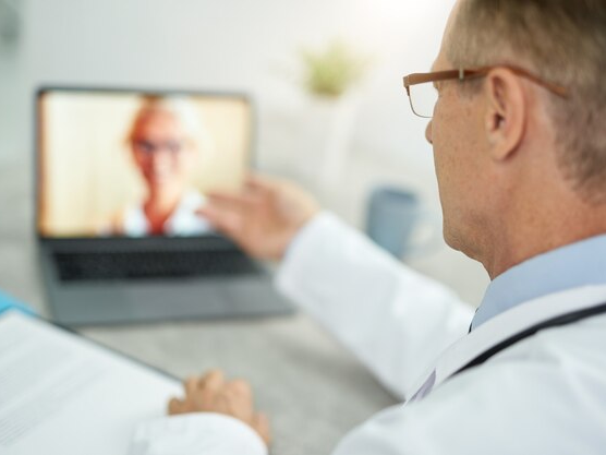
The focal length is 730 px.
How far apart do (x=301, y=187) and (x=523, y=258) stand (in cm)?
97

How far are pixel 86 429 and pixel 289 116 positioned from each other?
1315 mm

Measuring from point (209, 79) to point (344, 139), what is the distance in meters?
0.46

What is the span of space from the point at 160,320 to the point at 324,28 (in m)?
1.06

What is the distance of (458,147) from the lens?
0.59 metres

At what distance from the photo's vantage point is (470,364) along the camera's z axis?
0.57 meters

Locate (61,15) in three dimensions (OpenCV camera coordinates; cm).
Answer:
(-51, -45, 155)

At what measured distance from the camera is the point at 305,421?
2.81ft

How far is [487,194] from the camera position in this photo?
57 cm

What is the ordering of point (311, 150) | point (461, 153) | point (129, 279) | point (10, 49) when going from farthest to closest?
1. point (10, 49)
2. point (311, 150)
3. point (129, 279)
4. point (461, 153)

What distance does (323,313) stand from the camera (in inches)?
41.8

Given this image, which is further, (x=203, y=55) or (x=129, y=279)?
(x=203, y=55)

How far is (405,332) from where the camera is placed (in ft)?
3.22

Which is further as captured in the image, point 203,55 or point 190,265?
point 203,55

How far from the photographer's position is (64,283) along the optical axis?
3.44 feet

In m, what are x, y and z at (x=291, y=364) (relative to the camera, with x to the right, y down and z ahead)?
(-0.02, 0.18, 0.97)

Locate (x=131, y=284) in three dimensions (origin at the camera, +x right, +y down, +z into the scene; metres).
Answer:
(-0.25, 0.08, 1.08)

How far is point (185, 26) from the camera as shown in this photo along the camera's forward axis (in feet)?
5.63

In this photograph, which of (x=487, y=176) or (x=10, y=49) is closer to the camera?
(x=487, y=176)

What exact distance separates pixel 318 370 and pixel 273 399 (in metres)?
0.10

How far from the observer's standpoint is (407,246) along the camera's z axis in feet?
4.08

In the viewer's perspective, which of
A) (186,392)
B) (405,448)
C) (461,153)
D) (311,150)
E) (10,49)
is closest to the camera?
(405,448)

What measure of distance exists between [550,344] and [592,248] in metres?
0.09
